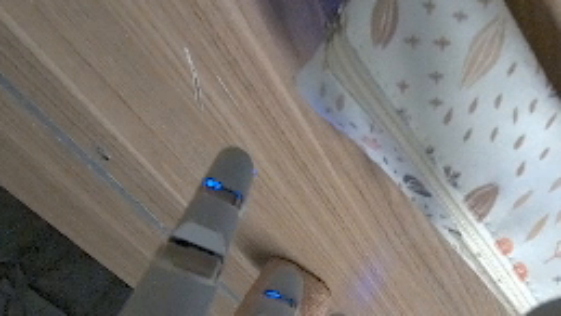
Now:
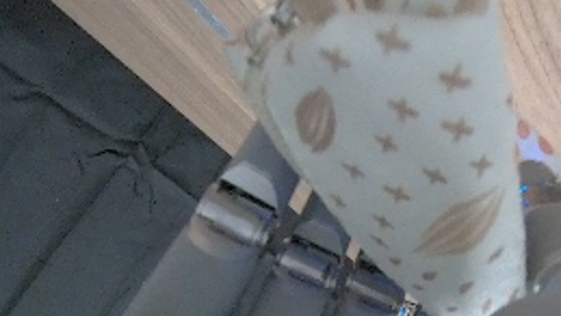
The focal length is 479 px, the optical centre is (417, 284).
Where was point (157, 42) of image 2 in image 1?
[45, 180]
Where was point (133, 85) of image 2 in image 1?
[16, 206]
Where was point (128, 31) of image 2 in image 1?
[15, 167]
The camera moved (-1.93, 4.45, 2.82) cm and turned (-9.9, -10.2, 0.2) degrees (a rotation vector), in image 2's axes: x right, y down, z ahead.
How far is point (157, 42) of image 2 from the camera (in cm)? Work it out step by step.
In image 1: (45, 180)
Lens distortion: small, but non-square pixels can throw off triangulation
Depth ≈ 47.3 cm
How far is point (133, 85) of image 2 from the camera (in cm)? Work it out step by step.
In image 1: (16, 206)
Lens distortion: small, but non-square pixels can throw off triangulation
Depth ≈ 64.9 cm
